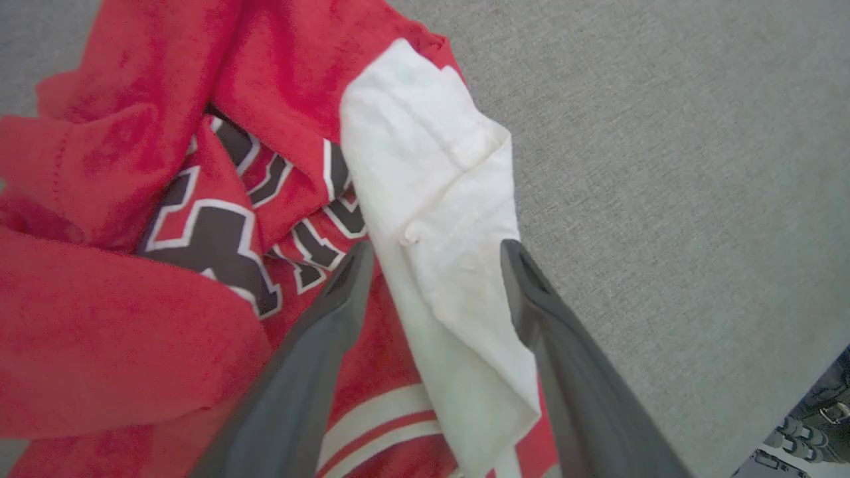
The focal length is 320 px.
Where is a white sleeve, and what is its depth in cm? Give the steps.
Position in the image: (426, 150)
Opposite edges: (394, 43), (519, 438)
Size in the image = √((519 − 394)² + (438 − 43)²) = 414 px
True size ≈ 15.1 cm
Depth = focal length × true size / size in the image = 320 × 15.1 / 414 = 11.7 cm
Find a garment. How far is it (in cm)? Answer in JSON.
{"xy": [193, 186], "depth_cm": 9.8}
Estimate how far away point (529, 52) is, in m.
0.147
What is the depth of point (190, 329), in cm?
7.9
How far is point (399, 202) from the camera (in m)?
0.114
